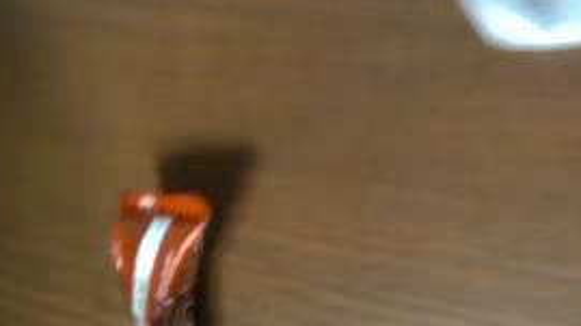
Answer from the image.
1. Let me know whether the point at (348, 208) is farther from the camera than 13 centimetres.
yes
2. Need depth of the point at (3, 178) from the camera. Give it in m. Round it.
~0.36 metres
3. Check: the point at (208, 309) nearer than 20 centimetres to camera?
no
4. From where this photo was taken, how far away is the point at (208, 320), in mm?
~292 millimetres
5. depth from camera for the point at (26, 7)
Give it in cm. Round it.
~35 centimetres
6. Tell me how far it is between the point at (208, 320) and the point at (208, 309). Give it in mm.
~5 millimetres
